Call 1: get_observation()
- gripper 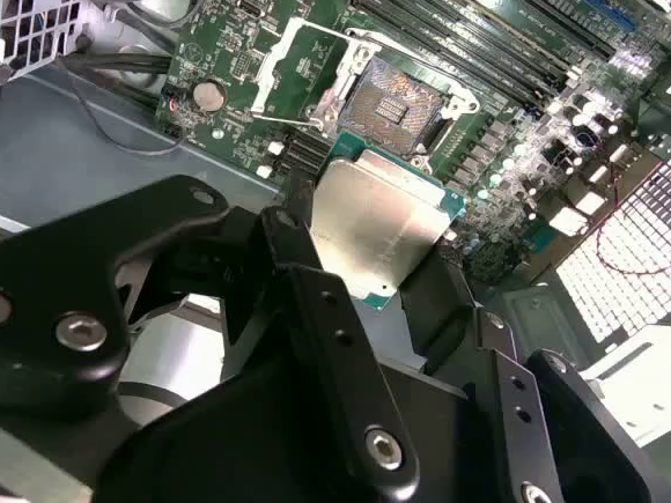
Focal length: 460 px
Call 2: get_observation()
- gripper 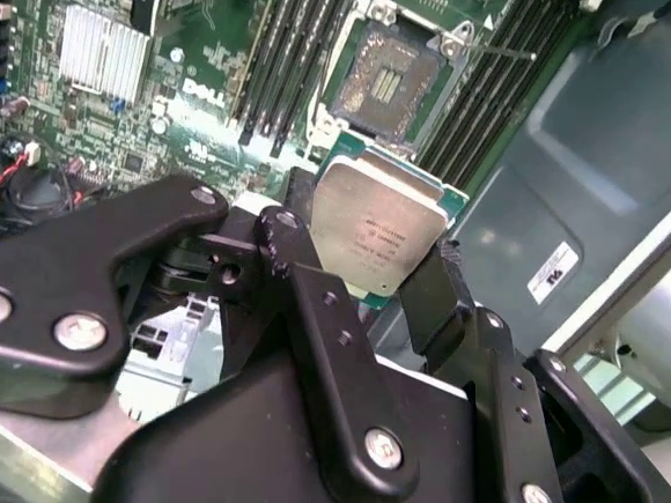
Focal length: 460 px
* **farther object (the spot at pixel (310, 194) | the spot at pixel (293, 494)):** The spot at pixel (310, 194)
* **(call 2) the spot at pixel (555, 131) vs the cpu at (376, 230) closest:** The cpu at (376, 230)
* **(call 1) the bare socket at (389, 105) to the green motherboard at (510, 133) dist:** 3.5 inches
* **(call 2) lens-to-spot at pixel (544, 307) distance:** 8.6 inches
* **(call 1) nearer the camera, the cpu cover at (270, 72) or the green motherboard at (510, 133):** The cpu cover
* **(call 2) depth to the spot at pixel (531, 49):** 10.5 inches
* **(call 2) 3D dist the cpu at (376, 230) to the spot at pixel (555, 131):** 7.0 inches
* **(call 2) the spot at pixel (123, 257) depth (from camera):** 3.0 inches
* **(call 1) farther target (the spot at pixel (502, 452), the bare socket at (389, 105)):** The bare socket at (389, 105)
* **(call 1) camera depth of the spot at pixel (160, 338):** 16.2 inches
